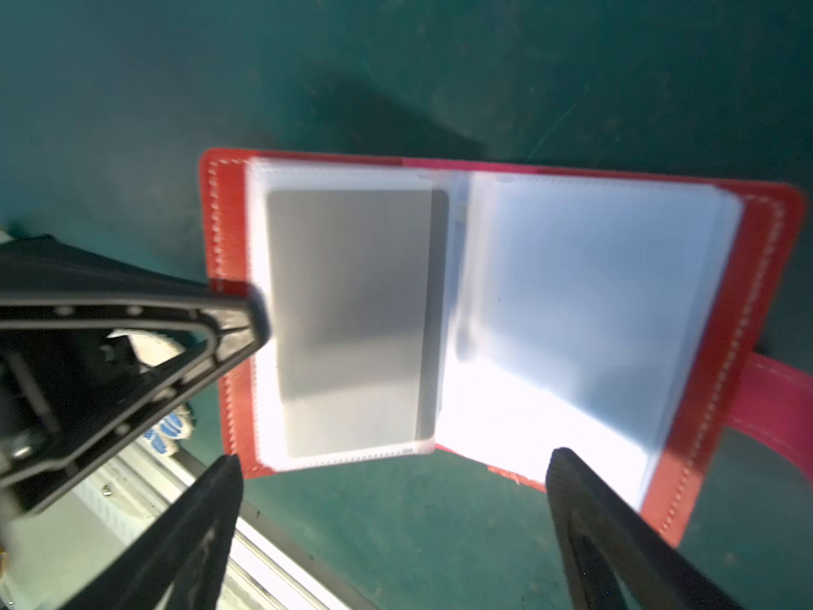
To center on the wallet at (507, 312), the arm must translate right.
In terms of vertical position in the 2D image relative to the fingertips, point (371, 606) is further down.
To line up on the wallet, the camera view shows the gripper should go up.
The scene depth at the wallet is 0.115m.
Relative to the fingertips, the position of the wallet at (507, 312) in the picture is higher.
